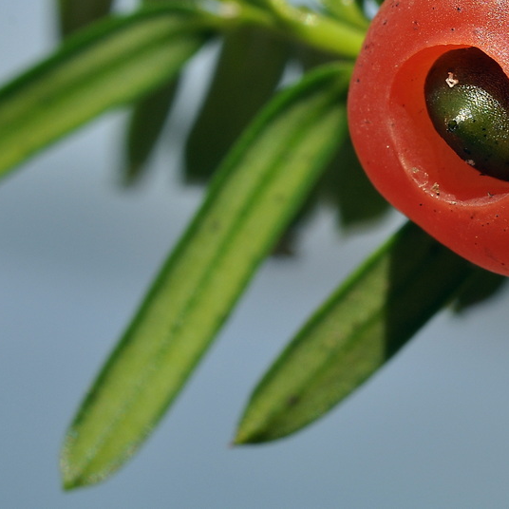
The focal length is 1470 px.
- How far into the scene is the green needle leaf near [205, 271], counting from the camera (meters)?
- Roughly 0.050 meters.
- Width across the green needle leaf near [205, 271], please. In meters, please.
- I'd estimate 0.003 meters.
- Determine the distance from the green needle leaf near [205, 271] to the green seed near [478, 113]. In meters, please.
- About 0.015 meters, straight-line.
